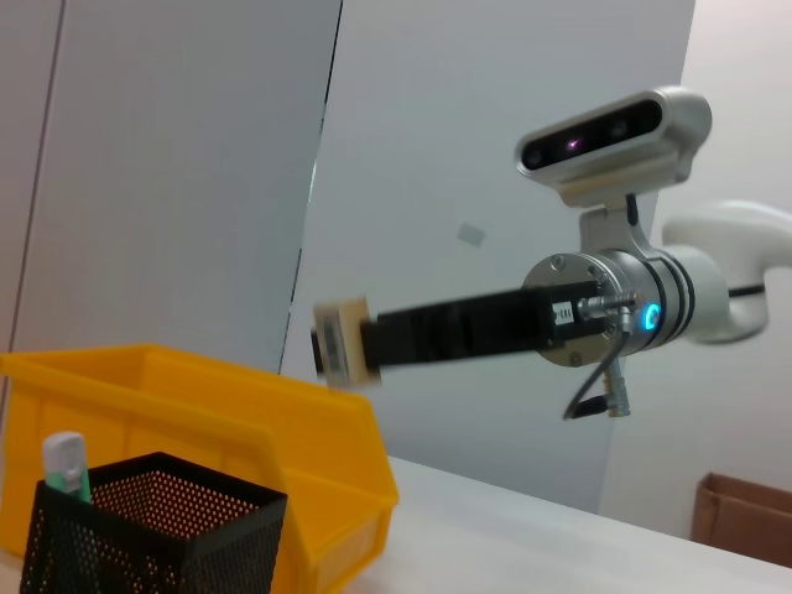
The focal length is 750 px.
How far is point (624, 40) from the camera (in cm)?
86.0
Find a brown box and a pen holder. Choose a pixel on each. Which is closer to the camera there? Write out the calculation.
Brown box: at (740, 516), depth ≈ 291.5 cm
Pen holder: at (199, 519), depth ≈ 34.1 cm
Compare the depths: 34.1 < 291.5
Closer: pen holder
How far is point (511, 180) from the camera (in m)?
0.880
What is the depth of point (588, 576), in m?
0.599
